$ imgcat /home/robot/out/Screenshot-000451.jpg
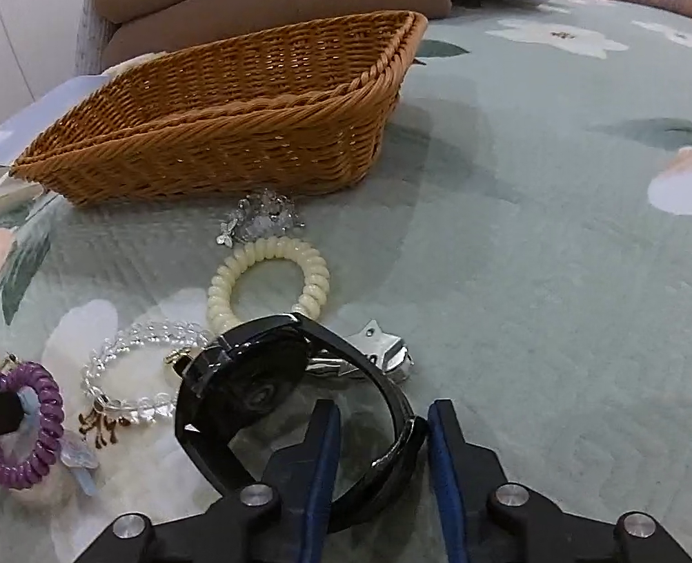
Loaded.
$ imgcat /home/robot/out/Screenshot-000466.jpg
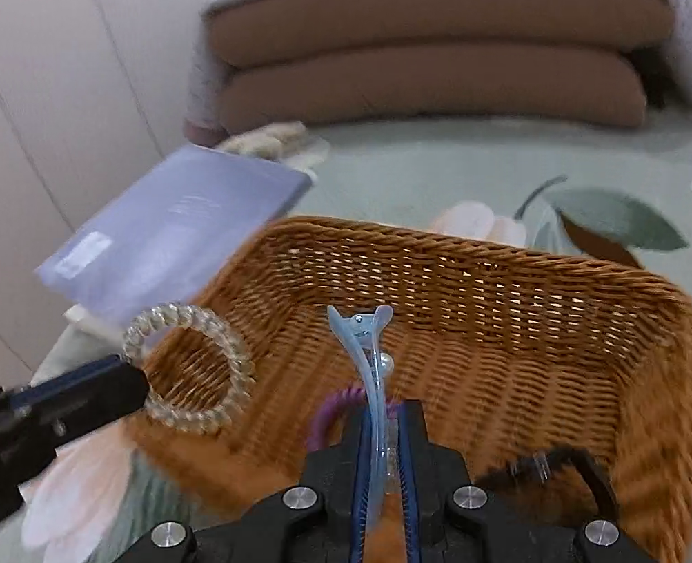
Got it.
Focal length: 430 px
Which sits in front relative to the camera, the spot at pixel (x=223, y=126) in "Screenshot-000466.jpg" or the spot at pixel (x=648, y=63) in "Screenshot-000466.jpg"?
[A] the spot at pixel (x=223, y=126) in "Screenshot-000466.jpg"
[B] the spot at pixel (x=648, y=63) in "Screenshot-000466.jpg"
[B]
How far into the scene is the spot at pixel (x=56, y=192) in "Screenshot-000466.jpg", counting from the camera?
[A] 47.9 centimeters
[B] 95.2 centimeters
[B]
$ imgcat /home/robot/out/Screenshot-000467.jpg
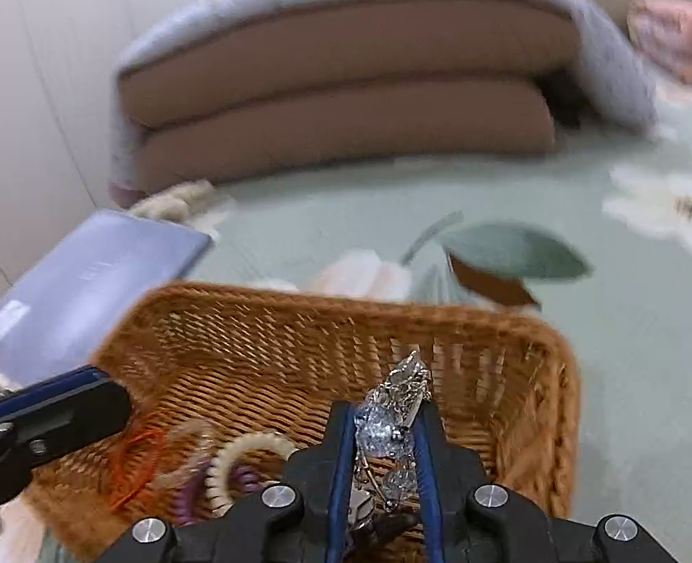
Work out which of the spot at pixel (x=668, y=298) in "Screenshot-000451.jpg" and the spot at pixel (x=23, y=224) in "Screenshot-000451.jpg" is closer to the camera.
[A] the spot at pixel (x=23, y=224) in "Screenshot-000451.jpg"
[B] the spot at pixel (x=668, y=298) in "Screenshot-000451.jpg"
[B]
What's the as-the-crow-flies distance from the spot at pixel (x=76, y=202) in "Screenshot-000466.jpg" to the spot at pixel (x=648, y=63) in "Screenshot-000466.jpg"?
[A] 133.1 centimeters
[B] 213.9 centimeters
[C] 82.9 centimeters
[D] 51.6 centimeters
[A]
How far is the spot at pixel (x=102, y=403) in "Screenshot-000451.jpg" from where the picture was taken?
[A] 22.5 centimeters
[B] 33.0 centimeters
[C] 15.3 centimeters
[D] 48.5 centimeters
[C]
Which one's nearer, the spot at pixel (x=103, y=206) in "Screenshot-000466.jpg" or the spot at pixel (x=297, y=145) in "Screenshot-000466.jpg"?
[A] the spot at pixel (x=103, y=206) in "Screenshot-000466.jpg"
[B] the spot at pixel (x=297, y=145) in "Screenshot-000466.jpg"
[B]
